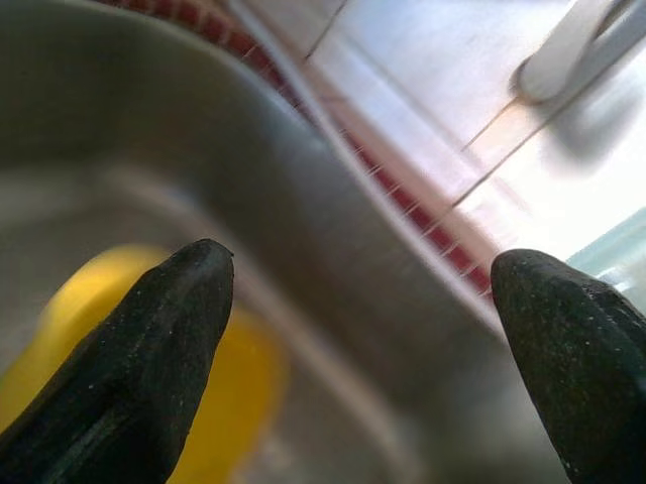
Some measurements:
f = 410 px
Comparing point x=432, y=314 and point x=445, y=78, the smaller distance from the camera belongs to point x=432, y=314.
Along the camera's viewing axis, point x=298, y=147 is 28.6cm out.
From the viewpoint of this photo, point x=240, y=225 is 32.5cm away.
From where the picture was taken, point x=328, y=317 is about 31.7cm away.
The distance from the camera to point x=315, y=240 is 29.9cm.
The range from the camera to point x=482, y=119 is 32.0cm.
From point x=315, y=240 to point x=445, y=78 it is 16.9cm.
